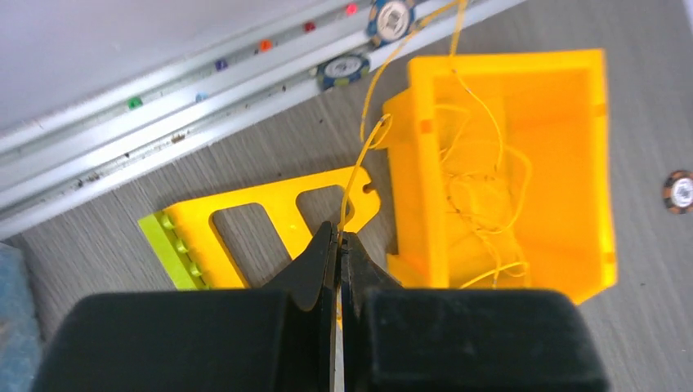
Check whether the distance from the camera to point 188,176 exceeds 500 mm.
no
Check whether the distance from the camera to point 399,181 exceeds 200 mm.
yes
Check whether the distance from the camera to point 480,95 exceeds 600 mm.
no
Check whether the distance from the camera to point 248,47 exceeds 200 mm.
yes
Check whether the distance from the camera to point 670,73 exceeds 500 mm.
no
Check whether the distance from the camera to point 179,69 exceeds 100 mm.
yes
